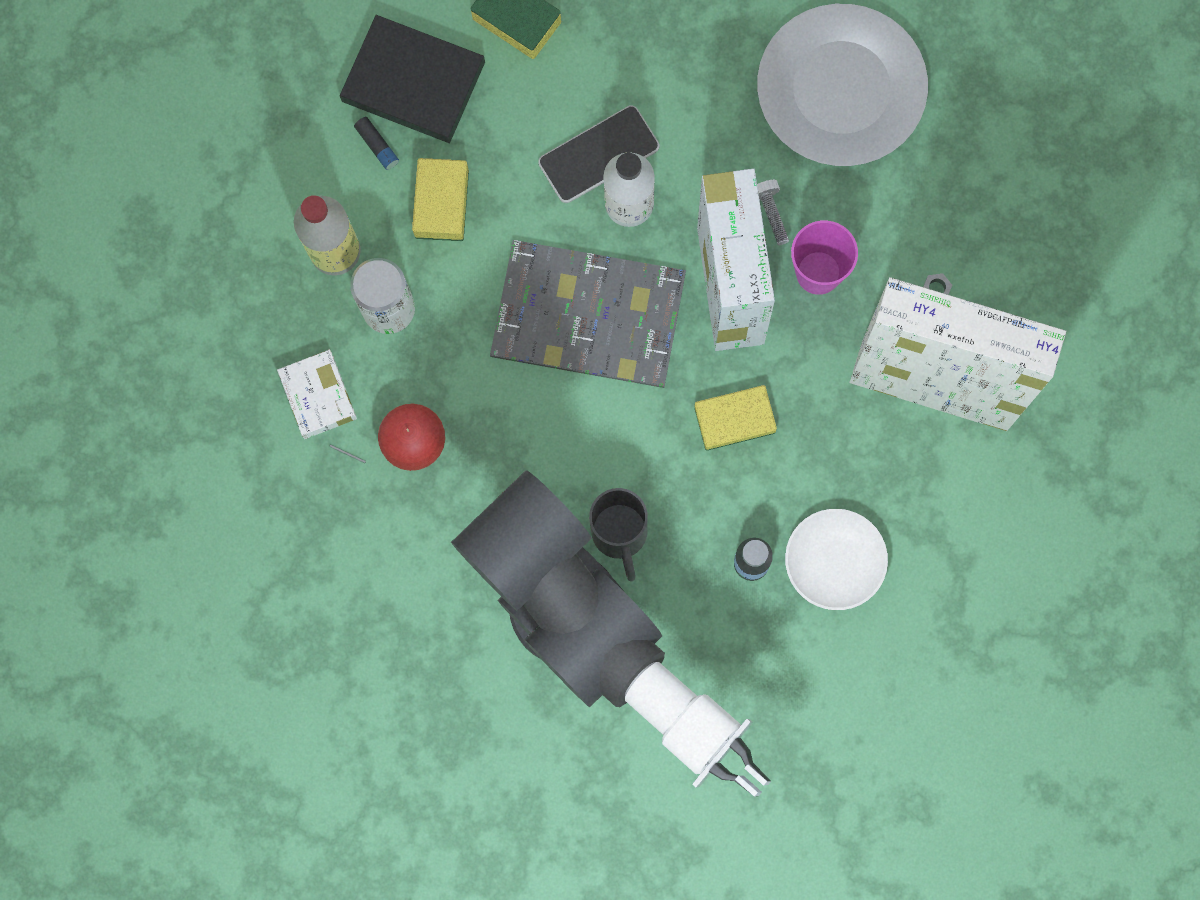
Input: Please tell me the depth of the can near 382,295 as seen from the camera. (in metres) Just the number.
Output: 2.63
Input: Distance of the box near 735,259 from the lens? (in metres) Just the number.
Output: 2.52
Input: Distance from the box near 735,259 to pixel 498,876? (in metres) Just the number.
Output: 0.78
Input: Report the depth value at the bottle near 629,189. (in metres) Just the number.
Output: 2.64
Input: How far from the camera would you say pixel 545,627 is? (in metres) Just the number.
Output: 2.37
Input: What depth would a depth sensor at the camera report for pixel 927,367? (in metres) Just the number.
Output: 2.53
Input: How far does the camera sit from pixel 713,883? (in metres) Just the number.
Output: 2.61
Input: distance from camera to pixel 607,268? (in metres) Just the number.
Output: 2.74
